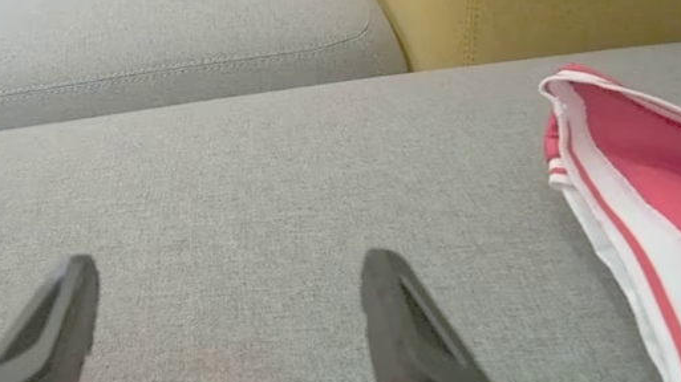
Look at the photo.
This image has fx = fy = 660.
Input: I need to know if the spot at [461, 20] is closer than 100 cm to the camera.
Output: Yes.
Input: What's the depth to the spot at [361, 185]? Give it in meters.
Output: Roughly 0.322 m.
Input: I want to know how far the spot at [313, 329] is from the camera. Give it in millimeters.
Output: Roughly 243 mm.
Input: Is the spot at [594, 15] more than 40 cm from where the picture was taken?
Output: Yes.
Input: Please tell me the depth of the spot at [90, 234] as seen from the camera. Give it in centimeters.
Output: Roughly 29.6 cm.
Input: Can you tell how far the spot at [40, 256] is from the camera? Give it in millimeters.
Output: Roughly 283 mm.
